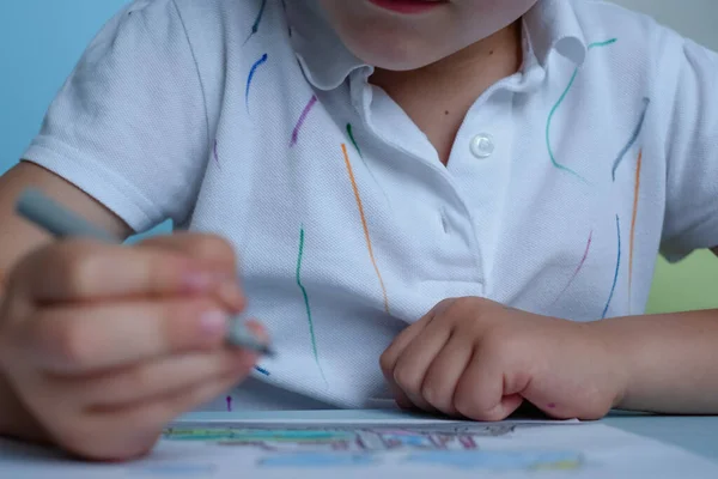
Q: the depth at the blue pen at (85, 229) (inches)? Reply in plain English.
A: It's about 20.7 inches away.
